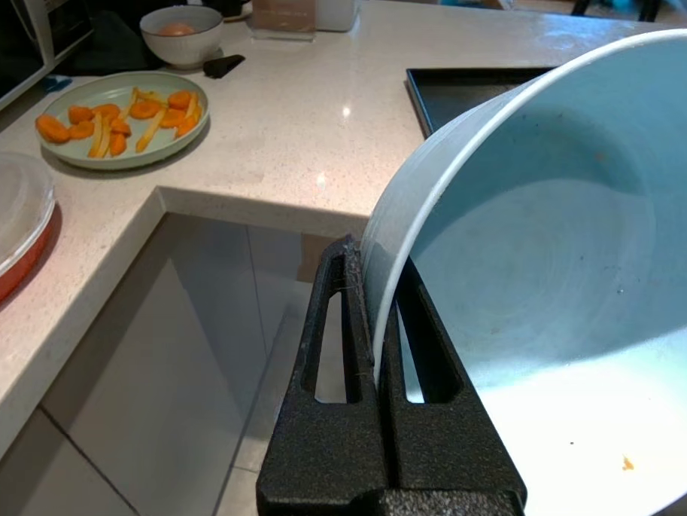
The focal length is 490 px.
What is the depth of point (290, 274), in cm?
125.6
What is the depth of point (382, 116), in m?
0.62
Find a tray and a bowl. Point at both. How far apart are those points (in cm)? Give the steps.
Tray: at (446, 89), depth ≈ 65.7 cm
Bowl: at (189, 50), depth ≈ 65.3 cm
Offset in the image plane ≈ 35.1 cm
Depth offset = 65.7 - 65.3 = 0.4 cm
Total distance = sqrt(offset in the image plane^2 + depth offset^2) = sqrt(35.1^2 + 0.4^2) = 35.1 cm
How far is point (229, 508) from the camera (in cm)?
108.5
